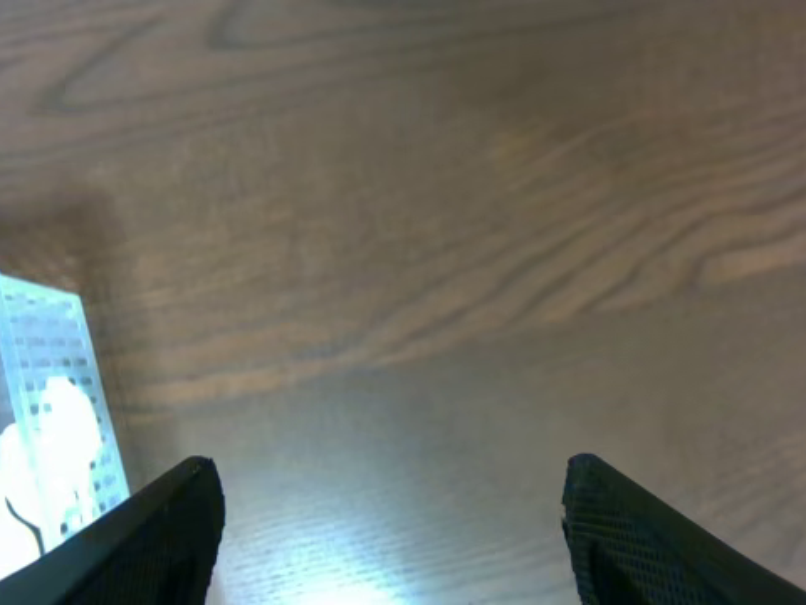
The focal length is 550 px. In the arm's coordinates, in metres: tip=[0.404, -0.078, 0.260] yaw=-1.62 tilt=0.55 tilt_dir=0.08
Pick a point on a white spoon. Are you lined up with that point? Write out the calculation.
White spoon: pixel (12, 543)
Where the gripper would land: (418, 398)
Error right in the picture ≈ -0.277 m
Error up in the picture ≈ -0.101 m
Picture right, in the arm's axes = (cos(yaw), sin(yaw)) = (cos(-1.62), sin(-1.62)) = (-0.049, -0.999)
Picture up, in the arm's axes = (-sin(yaw), cos(yaw)) = (0.999, -0.049)
Move = error right × picture right + error up × picture up = -0.277 × (-0.049, -0.999) + (-0.101) × (0.999, -0.049) = (-0.087, 0.282) m
Target = tip + move = (0.404, -0.078) + (-0.087, 0.282) = (0.317, 0.204) m
Distance to move = √((-0.087)² + 0.282²) = 0.295 m
Lined up (within 0.02 m)? 0.295 ≥ 0.02, so no
